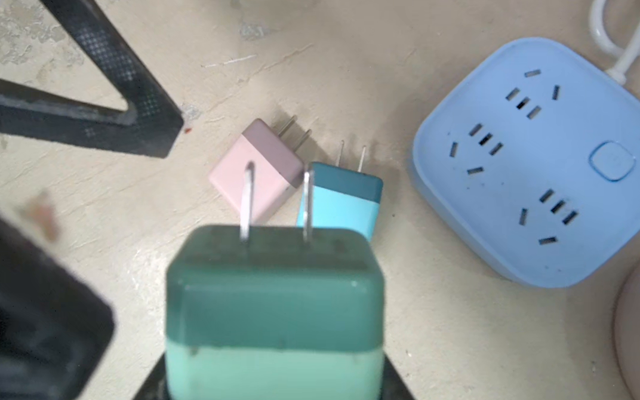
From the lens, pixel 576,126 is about 8 inches away.
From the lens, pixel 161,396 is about 3 inches away.
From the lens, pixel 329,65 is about 10 inches away.
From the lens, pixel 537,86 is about 8 inches away.
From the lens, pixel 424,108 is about 10 inches away.
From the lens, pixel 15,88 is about 4 inches away.
